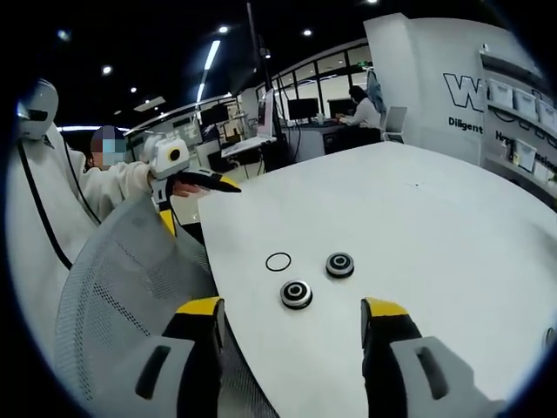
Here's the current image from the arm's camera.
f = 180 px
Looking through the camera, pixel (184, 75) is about 2.78 meters away.
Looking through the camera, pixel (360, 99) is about 1.82 meters away.
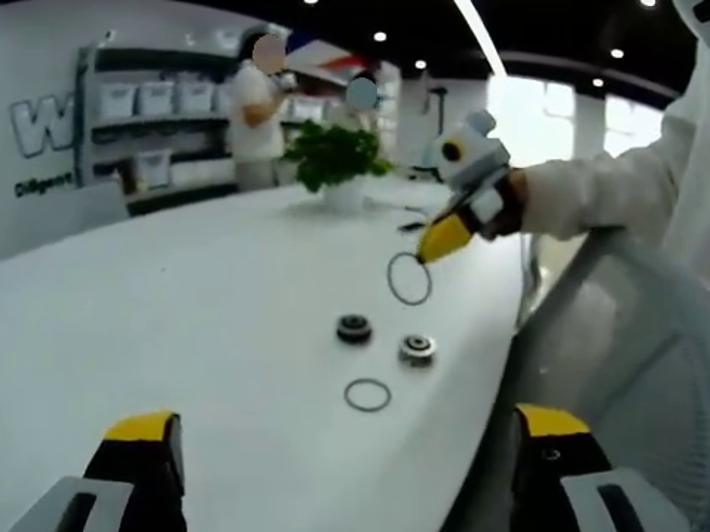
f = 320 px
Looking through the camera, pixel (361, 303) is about 0.46 meters away.
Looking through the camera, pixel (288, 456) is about 0.21 meters away.
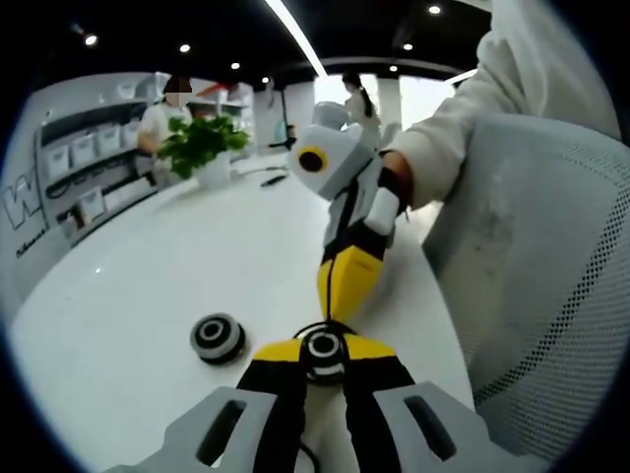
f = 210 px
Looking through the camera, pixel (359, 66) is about 3.75 meters away.
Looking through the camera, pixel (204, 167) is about 0.64 meters away.
